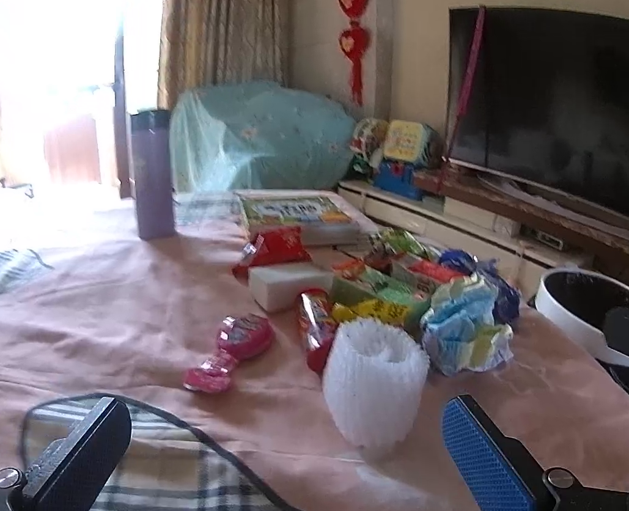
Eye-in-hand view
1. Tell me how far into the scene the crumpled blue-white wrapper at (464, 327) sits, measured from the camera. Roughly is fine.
Estimated at 26 cm.
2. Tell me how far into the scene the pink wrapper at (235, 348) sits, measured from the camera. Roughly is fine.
Estimated at 29 cm.
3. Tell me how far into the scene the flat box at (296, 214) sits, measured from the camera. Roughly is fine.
Estimated at 57 cm.
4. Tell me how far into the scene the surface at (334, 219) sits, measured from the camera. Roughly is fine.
Estimated at 56 cm.
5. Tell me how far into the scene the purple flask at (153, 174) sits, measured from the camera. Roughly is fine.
Estimated at 51 cm.
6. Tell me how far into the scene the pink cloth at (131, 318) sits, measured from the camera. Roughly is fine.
Estimated at 33 cm.
